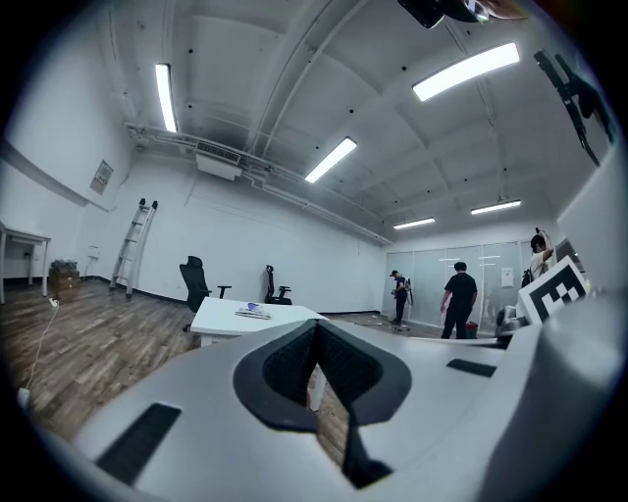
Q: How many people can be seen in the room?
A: Three people can be seen.
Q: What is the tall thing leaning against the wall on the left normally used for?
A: It is a ladder, used for climbing up to reach high places.
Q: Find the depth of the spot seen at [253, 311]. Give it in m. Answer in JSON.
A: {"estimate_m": 0.86}
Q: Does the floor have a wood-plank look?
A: Yes, the floor has a brown wood-plank look.
